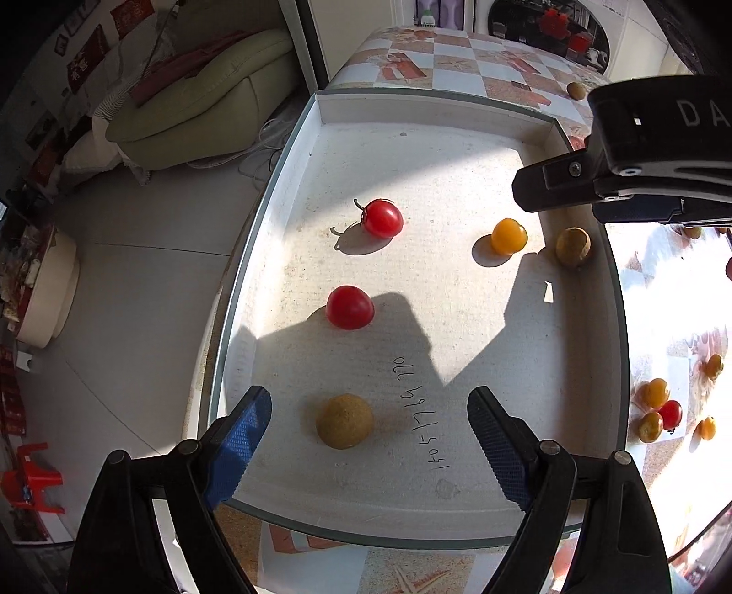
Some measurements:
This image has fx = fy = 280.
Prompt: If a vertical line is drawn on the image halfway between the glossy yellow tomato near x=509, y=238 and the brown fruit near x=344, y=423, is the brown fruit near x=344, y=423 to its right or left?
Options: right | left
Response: left

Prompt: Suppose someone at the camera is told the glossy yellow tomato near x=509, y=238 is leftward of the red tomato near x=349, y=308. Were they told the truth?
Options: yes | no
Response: no

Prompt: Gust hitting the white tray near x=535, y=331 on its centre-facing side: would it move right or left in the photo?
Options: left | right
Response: right

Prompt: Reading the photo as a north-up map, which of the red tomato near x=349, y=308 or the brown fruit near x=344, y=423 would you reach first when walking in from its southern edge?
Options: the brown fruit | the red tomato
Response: the brown fruit

